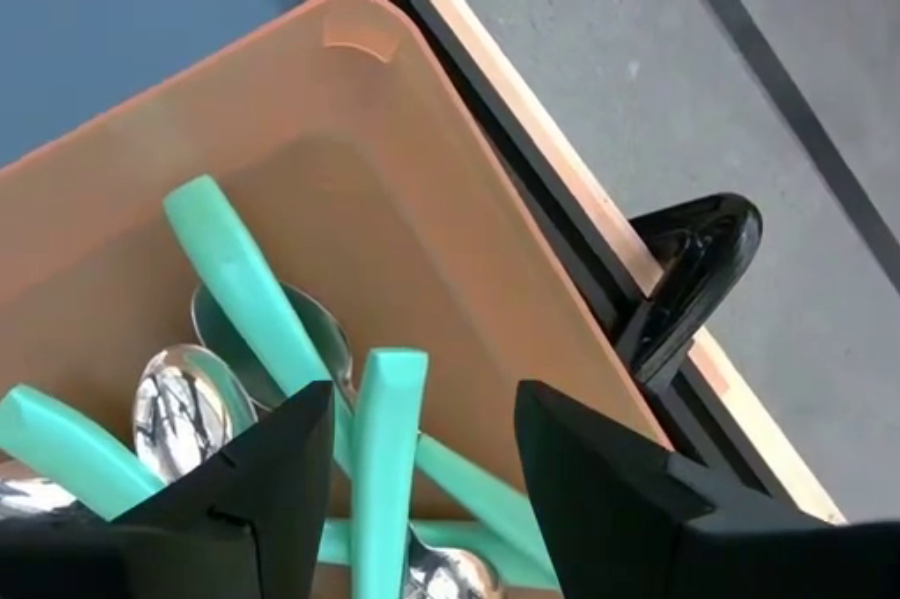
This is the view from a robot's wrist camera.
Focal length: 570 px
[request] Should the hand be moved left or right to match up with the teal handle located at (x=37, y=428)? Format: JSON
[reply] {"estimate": "left"}
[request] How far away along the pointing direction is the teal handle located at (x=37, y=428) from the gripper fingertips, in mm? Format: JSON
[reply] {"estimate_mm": 41}
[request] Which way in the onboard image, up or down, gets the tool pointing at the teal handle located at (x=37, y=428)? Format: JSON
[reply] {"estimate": "down"}
